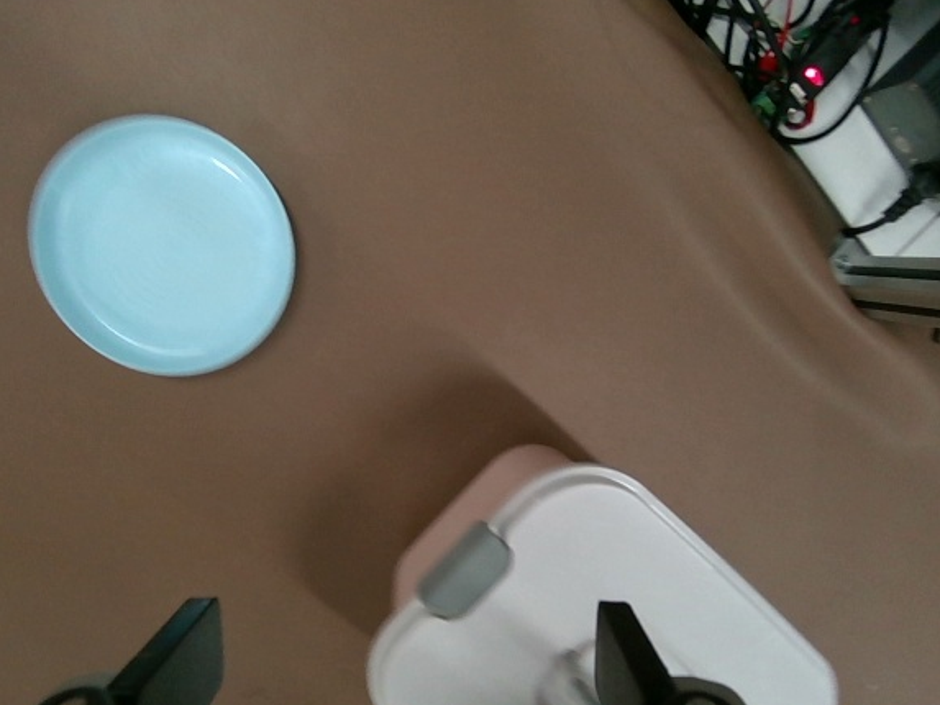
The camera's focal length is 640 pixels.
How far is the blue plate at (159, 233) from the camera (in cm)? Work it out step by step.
Actual size ≈ 18.5 cm
Edges: (74, 332), (248, 158)
Size in the image = √((248 - 74)² + (332 - 158)²) = 246 px
Distance from the camera = focal length · actual size / size in the image = 640 · 18.5 / 246 = 48.1 cm
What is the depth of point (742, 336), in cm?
56.1
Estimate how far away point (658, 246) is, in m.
0.536
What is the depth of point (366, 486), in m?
0.549
